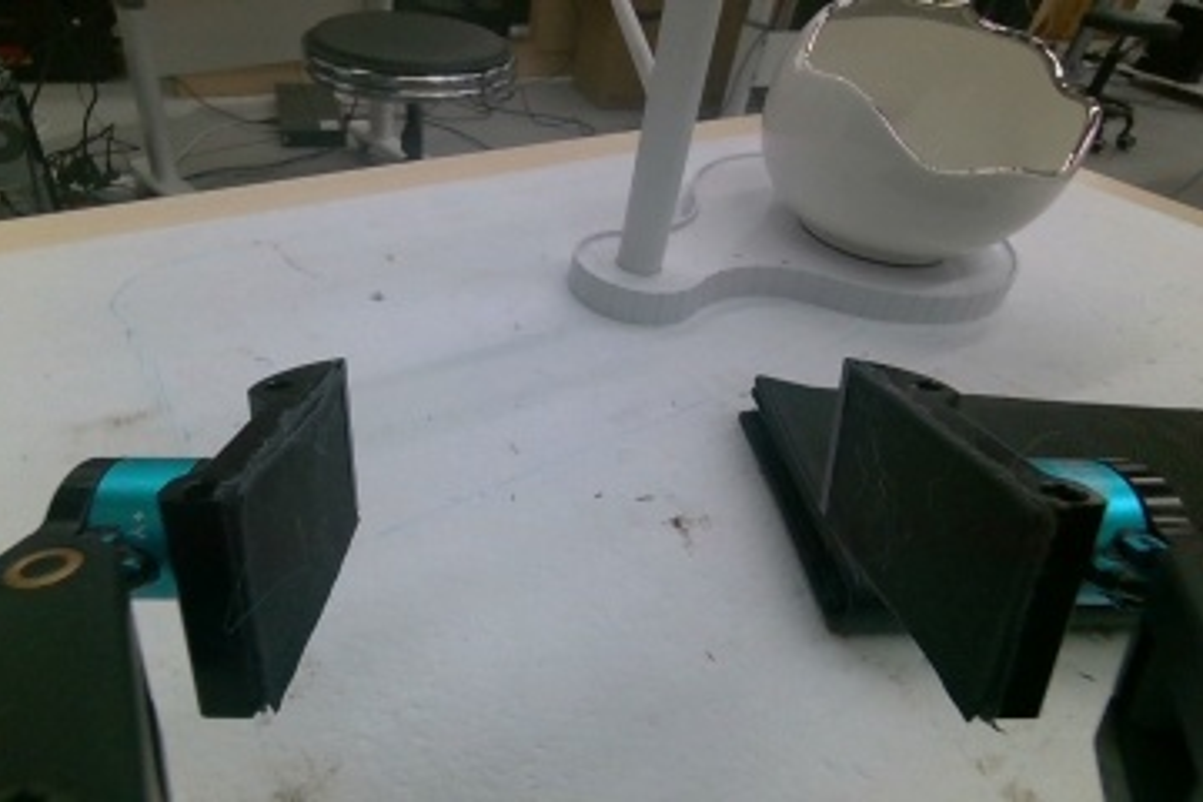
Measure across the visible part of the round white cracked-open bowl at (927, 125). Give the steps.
Actual size ≈ 12.3 cm
Opposite edges: (787, 66), (1047, 202)
Size in the image = √((1047 − 787)² + (202 − 66)²) = 293 px
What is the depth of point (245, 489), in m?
0.07
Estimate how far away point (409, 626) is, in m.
0.18
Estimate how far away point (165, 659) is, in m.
0.17
